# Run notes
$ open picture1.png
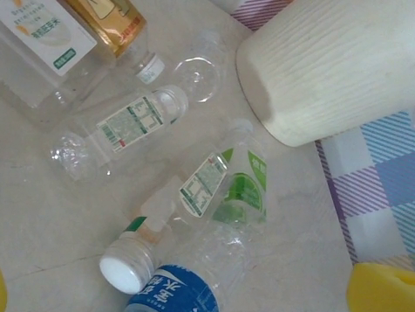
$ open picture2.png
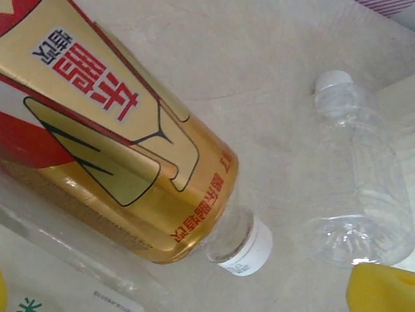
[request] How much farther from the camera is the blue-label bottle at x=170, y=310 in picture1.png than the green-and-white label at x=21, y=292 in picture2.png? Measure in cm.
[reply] 13.9 centimetres.
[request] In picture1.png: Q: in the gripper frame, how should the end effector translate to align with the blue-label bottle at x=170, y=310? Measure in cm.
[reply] Left: 0.2 centimetres, then down: 13.2 centimetres.
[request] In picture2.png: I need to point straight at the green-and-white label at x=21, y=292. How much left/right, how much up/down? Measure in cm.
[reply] Left: 4.5 centimetres, then down: 0.8 centimetres.
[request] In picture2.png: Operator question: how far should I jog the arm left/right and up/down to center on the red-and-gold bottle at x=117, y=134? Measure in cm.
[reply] Left: 1.9 centimetres, then up: 2.7 centimetres.
